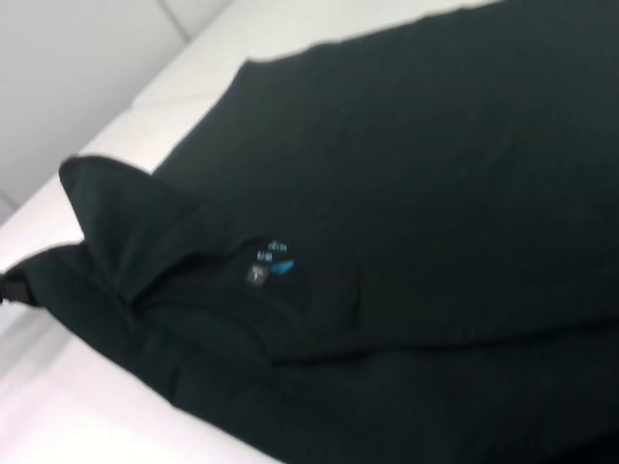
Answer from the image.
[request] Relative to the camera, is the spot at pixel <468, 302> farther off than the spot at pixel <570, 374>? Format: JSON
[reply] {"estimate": true}
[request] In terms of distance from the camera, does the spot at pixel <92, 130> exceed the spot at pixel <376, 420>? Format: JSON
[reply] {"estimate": true}
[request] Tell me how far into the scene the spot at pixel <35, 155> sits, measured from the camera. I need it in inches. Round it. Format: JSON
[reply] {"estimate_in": 36}
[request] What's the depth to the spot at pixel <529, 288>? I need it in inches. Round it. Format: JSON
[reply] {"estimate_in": 11}
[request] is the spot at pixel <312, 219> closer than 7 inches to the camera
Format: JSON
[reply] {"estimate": false}
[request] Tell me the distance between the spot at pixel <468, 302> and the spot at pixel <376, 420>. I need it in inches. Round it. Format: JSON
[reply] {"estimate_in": 3}
